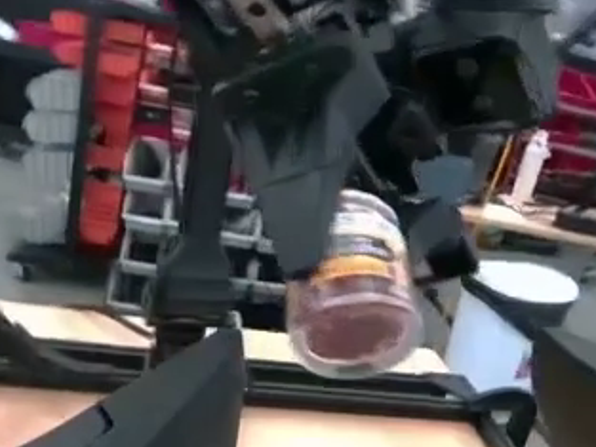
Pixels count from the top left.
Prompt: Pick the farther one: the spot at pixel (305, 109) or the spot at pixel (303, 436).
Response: The spot at pixel (303, 436)

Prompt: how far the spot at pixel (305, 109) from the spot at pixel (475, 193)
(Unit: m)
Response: 2.35 meters

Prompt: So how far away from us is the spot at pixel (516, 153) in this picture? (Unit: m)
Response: 3.01 meters

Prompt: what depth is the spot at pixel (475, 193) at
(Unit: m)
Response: 2.45 meters

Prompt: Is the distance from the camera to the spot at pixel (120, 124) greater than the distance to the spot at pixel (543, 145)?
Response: No

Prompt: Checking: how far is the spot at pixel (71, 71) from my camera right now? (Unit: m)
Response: 2.57 meters

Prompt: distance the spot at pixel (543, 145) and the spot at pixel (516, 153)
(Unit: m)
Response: 0.17 meters

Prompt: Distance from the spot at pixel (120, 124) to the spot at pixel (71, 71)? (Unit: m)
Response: 0.33 meters

